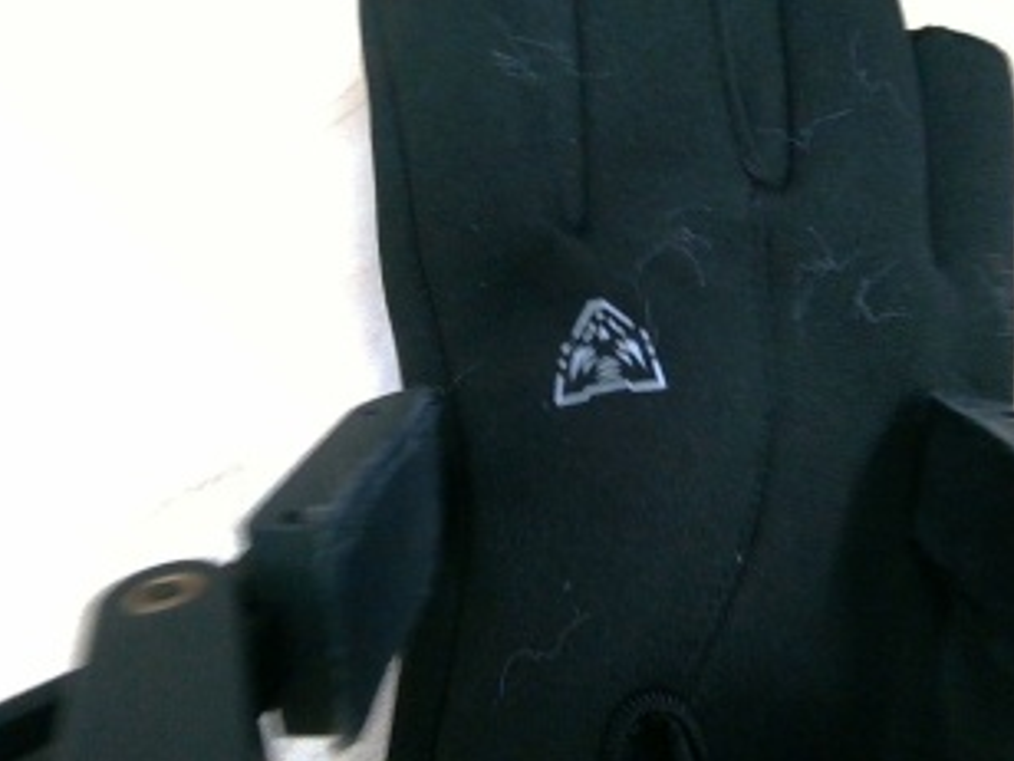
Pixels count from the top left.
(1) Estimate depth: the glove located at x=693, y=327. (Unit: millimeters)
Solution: 93
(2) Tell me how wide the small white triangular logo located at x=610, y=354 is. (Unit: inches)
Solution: 0.5
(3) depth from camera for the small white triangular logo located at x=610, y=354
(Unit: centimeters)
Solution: 9.2
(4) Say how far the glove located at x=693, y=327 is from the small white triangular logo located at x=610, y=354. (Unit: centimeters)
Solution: 1.1
